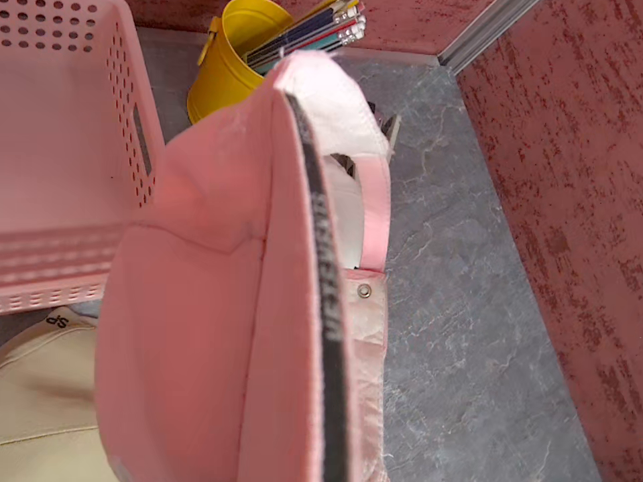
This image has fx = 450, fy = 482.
What's the depth of the spot at (515,324) in this frame? No need to be exact. Say it as you would aloud. Seven hundred two millimetres
Is the spot at (39,139) or the spot at (522,402) the nearer one? The spot at (39,139)
Tell me whether the spot at (387,19) is closer to the camera than the spot at (149,139). No
is the spot at (40,336) further away than 200 millimetres from cam Yes
If I drew a straight line from the spot at (40,336) to the spot at (522,402), how long would it be? No need to be exact. Say it as you would aloud. Six hundred eleven millimetres
